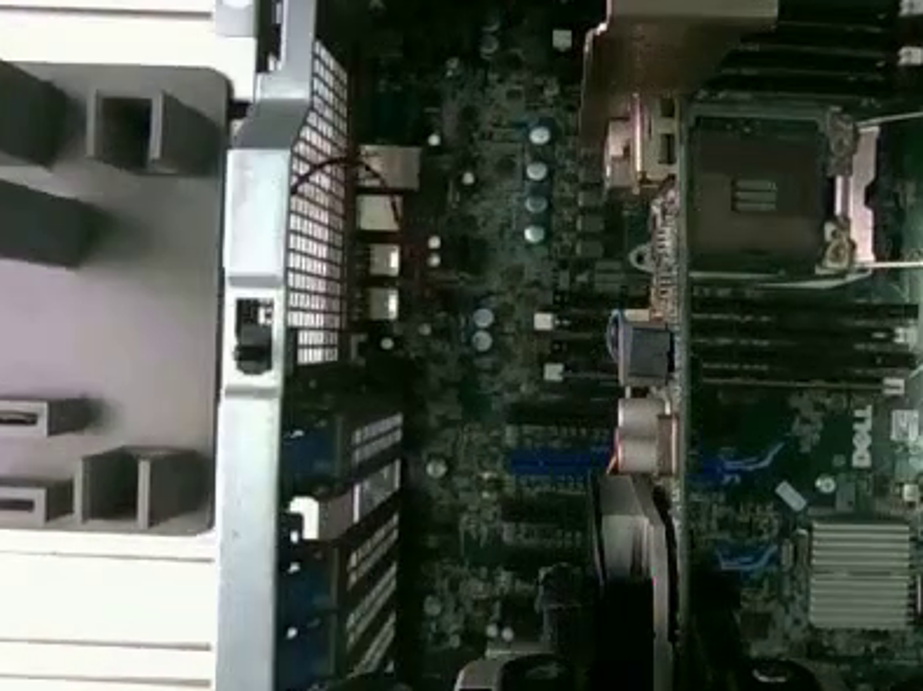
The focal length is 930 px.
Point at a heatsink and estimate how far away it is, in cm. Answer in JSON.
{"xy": [865, 577], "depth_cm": 38.4}
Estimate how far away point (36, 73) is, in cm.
40.5
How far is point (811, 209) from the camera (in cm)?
38.7
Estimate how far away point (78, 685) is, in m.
0.407
